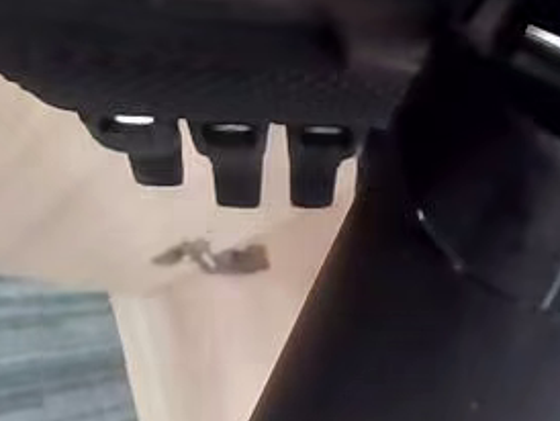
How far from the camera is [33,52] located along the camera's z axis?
7.0 cm

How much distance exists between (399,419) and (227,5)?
4.0 cm

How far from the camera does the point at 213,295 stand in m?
0.653

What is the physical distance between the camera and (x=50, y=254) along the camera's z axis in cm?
50.0

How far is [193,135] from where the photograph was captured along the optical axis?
128 millimetres

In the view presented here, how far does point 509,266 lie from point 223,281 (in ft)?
2.058

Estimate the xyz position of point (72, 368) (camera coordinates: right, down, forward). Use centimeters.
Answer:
(-20.2, 15.4, 59.7)

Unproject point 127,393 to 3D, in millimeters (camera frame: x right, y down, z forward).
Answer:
(-157, 188, 623)

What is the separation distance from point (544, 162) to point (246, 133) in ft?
0.287

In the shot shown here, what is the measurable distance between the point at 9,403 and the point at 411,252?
0.577 m

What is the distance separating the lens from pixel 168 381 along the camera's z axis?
0.590 meters

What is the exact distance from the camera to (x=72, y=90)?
83 mm

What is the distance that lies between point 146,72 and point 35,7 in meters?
0.017

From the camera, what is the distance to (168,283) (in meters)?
0.585

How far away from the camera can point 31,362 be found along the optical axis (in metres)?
0.571

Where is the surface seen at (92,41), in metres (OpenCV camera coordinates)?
(-0.019, -0.017, 0.067)

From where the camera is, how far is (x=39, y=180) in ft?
1.324
